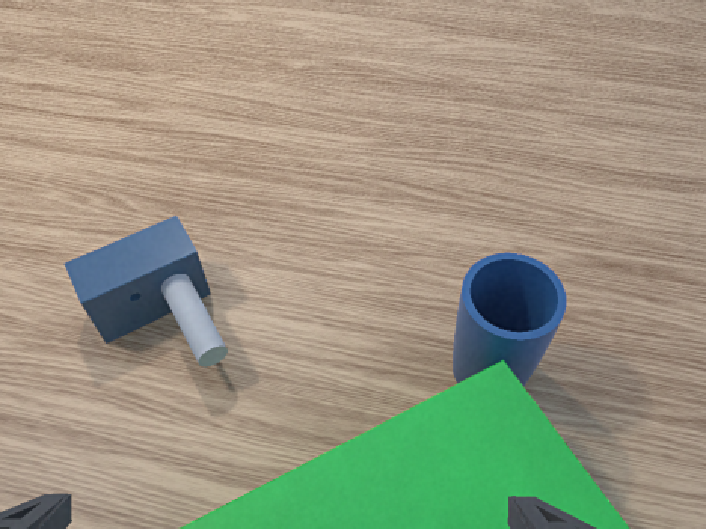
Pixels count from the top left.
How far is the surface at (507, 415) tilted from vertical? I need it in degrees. 90 deg.
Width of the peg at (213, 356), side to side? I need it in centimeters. 1.7 cm.
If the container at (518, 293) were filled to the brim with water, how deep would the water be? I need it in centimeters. 7.4 cm.
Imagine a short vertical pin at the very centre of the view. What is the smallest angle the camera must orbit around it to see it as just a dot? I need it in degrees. 35 deg.
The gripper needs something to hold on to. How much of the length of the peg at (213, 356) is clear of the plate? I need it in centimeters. 5.5 cm.
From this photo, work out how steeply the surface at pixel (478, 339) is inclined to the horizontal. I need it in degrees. 89 deg.
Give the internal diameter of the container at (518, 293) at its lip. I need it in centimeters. 4.2 cm.
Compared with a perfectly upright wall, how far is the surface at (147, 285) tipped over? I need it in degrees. 0 deg.
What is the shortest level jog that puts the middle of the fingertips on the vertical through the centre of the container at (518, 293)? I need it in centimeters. 16.5 cm.
